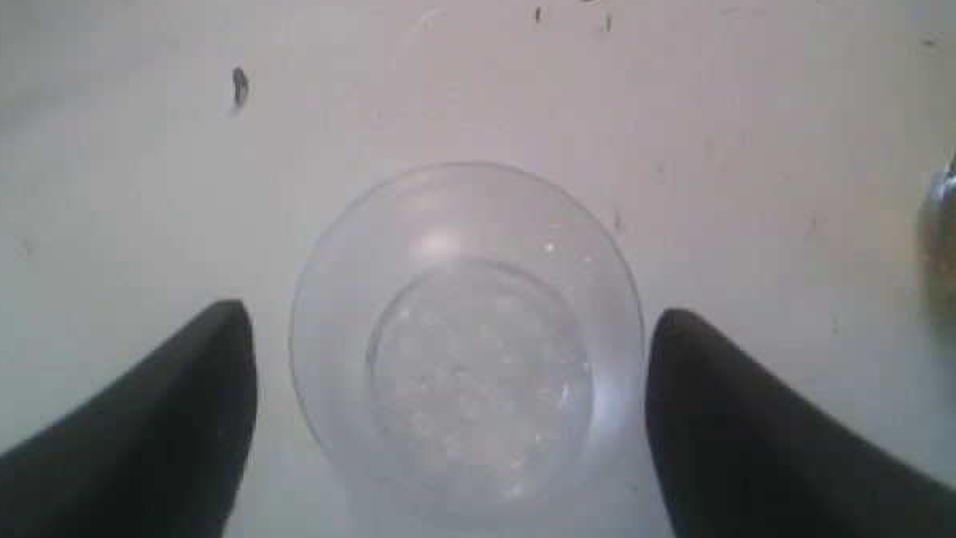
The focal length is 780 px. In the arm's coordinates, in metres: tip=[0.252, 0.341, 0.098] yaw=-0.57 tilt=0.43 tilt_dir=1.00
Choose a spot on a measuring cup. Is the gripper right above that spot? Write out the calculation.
Measuring cup: at (465, 339)
Spot straight below the gripper: (444, 325)
Offset right in the picture ≈ 0.006 m
Offset up in the picture ≈ -0.003 m
Picture right, in the arm's axes = (cos(yaw), sin(yaw)) = (cos(-0.57), sin(-0.57)) = (0.842, -0.540)
Picture up, in the arm's axes = (-sin(yaw), cos(yaw)) = (0.540, 0.842)
Move = offset right * picture right + offset up * picture up = 0.006 * (0.842, -0.540) + (-0.003) * (0.540, 0.842) = (0.003, -0.006) m
Goal = tip + move = (0.252, 0.341) + (0.003, -0.006) = (0.255, 0.335) m
Length of the move = sqrt(0.003^2 + (-0.006)^2) = 0.007 m
Lined up (within 0.02 m)? 0.007 < 0.02, so yes
